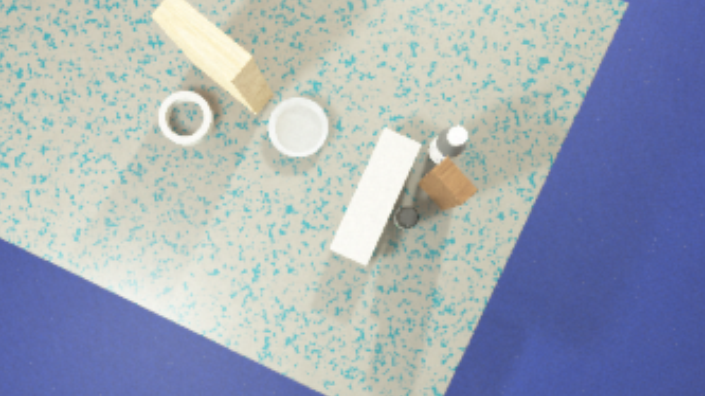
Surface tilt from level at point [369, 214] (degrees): 0 degrees
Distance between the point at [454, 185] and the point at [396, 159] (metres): 0.165 meters
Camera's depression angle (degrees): 85 degrees
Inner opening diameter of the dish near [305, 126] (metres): 0.115 meters
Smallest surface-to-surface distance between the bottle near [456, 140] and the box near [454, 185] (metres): 0.018 meters
